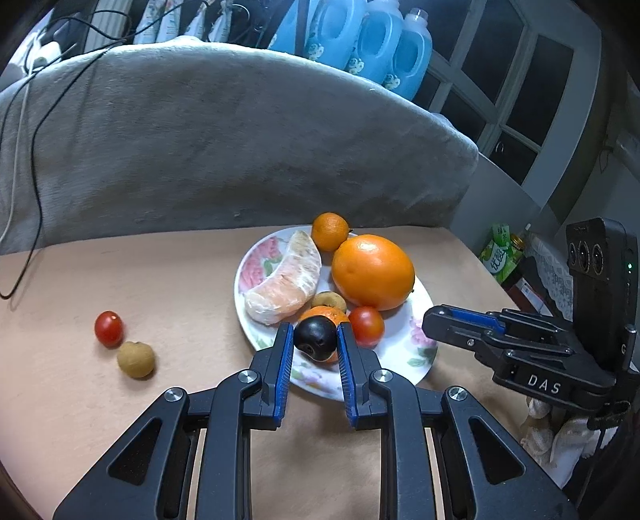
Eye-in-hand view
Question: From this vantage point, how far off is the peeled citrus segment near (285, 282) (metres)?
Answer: Roughly 0.188 metres.

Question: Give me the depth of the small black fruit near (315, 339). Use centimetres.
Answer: The camera is 11.3 centimetres from the small black fruit near (315, 339).

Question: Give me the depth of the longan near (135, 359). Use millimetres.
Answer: That's 115 millimetres.

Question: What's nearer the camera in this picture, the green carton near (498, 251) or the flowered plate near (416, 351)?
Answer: The flowered plate is closer.

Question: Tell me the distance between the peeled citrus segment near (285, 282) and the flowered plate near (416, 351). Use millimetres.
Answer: They're about 120 millimetres apart.

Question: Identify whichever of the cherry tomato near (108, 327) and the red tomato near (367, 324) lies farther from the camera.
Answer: My answer is the red tomato.

